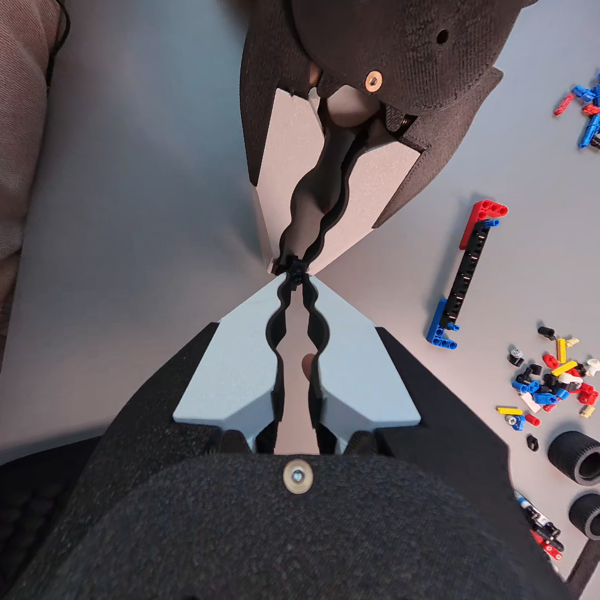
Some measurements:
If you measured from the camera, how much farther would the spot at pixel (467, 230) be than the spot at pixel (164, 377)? 126mm.
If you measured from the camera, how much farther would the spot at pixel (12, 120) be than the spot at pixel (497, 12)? 56mm.
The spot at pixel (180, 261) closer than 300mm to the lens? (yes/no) Yes.
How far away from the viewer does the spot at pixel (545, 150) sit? 198mm.
